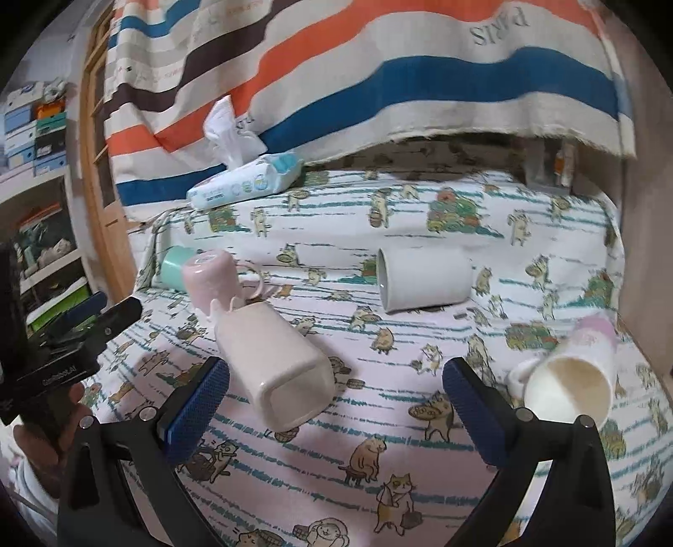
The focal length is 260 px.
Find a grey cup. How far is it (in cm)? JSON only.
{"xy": [425, 280], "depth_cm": 28.8}
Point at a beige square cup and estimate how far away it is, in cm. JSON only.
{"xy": [273, 362], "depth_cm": 17.1}
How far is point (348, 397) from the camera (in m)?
0.21
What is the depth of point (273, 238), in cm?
41.0
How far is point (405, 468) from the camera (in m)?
0.14
